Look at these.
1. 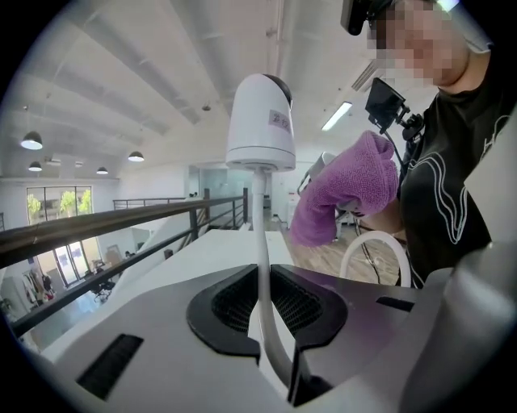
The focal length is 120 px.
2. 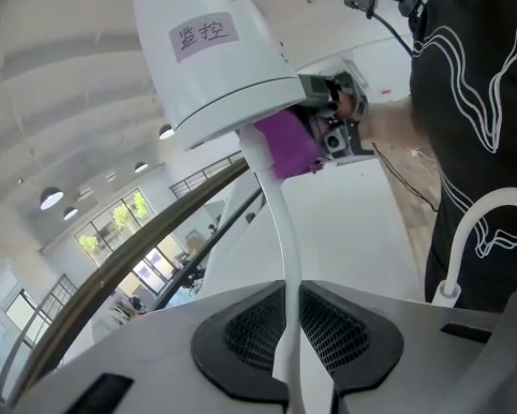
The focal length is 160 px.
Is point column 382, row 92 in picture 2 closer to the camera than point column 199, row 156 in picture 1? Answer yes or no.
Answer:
Yes.
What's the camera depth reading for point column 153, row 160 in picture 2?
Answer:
6.63 m.
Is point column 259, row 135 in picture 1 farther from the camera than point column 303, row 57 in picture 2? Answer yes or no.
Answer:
No.
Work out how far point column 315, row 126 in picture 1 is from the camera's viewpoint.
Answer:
3.61 m.
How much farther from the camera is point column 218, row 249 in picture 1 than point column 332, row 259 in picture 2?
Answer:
0.29 m.
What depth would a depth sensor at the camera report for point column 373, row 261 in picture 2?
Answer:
0.32 m.
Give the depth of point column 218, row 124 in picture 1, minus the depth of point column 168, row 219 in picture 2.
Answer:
3.49 m.
